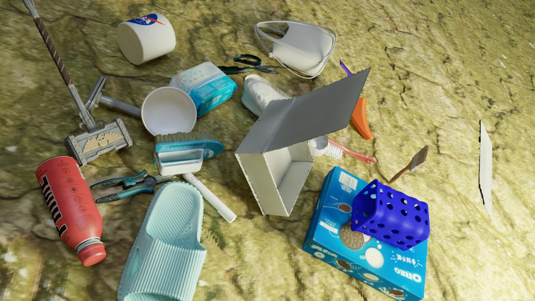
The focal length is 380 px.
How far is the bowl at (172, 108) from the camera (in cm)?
75.3
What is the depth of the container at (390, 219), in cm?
71.6
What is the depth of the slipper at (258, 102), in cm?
86.1
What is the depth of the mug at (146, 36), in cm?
85.9
